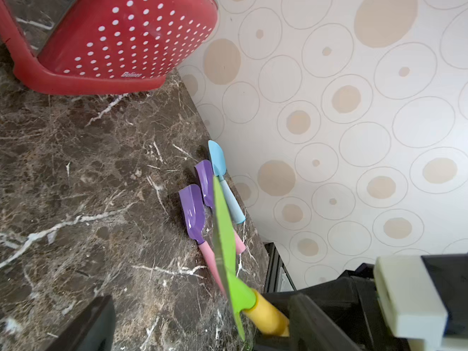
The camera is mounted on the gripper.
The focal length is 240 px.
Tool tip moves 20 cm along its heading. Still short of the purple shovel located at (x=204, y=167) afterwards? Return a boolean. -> true
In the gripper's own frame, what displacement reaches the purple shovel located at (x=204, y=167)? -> 0.9 cm to the right, 13.2 cm down and 39.4 cm forward
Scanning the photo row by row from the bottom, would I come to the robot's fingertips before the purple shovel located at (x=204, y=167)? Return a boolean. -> true
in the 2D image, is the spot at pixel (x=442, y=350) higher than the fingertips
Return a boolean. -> false
